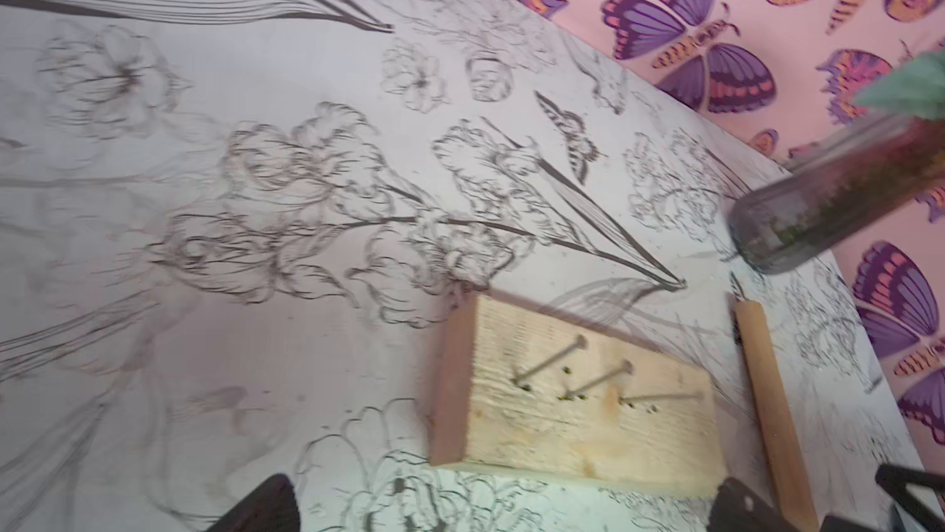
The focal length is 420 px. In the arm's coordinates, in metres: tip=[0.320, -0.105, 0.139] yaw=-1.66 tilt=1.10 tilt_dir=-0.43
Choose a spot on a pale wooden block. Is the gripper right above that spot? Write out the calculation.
Pale wooden block: pixel (503, 430)
Spot straight below the gripper: (345, 513)
Error right in the image ≈ 0.058 m
Error up in the image ≈ 0.033 m
Image right, in the arm's axes = (cos(yaw), sin(yaw)) = (cos(-1.66), sin(-1.66)) = (-0.089, -0.996)
Image up, in the arm's axes = (-sin(yaw), cos(yaw)) = (0.996, -0.089)
Move = error right * image right + error up * image up = 0.058 * (-0.089, -0.996) + 0.033 * (0.996, -0.089) = (0.028, -0.061) m
New position = tip + move = (0.320, -0.105) + (0.028, -0.061) = (0.348, -0.166) m
Distance to move = sqrt(0.028^2 + (-0.061)^2) = 0.067 m
Lined up (within 0.02 m)? 0.067 >= 0.02, so no
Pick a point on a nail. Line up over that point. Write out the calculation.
Nail: pixel (579, 343)
Spot straight below the gripper: (345, 513)
Error right in the image ≈ 0.112 m
Error up in the image ≈ 0.084 m
Image right, in the arm's axes = (cos(yaw), sin(yaw)) = (cos(-1.66), sin(-1.66)) = (-0.089, -0.996)
Image up, in the arm's axes = (-sin(yaw), cos(yaw)) = (0.996, -0.089)
Move = error right * image right + error up * image up = 0.112 * (-0.089, -0.996) + 0.084 * (0.996, -0.089) = (0.074, -0.119) m
New position = tip + move = (0.320, -0.105) + (0.074, -0.119) = (0.394, -0.224) m
Distance to move = sqrt(0.074^2 + (-0.119)^2) = 0.140 m
Lined up before the move (within 0.02 m)? 0.140 >= 0.02, so no
